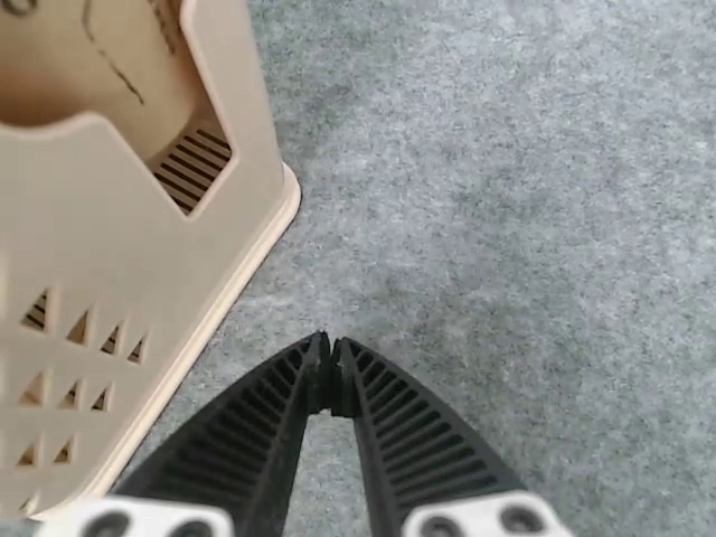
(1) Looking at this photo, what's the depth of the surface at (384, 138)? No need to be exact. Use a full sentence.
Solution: Relative to the camera, the surface at (384, 138) sits at a depth of 20 cm.
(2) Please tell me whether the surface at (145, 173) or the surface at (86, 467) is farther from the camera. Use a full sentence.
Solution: Measured from the camera, the farther of the surface at (145, 173) and the surface at (86, 467) is the surface at (86, 467).
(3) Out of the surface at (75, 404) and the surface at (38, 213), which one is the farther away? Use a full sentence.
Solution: Comparing how far the surface at (75, 404) and the surface at (38, 213) are from the camera, the farther is the surface at (75, 404).
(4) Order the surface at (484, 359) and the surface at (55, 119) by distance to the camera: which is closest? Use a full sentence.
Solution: Between the surface at (55, 119) and the surface at (484, 359), the nearer to the camera turns out to be the surface at (55, 119).
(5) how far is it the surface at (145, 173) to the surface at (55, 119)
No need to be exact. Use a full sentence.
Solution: Measured point to point, the surface at (145, 173) and the surface at (55, 119) are 2 cm apart.
